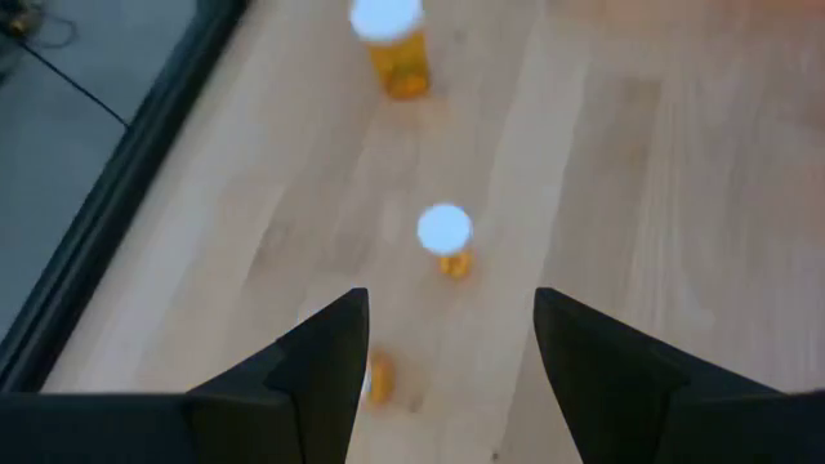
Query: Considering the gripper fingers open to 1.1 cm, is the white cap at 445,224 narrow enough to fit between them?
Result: no
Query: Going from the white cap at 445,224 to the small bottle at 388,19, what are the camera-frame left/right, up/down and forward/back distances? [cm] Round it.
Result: 3 cm left, 12 cm up, 5 cm forward
